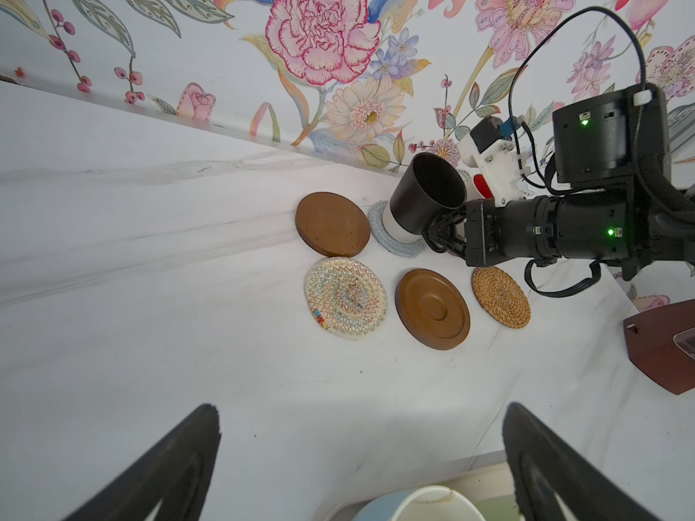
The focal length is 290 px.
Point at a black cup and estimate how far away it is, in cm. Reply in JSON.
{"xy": [442, 188], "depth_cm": 42.4}
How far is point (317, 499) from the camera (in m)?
0.237
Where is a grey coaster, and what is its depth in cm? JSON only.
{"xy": [404, 249], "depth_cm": 44.2}
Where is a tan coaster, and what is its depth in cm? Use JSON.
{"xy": [500, 297], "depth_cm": 46.3}
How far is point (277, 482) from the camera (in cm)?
23.4
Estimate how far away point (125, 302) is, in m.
0.268
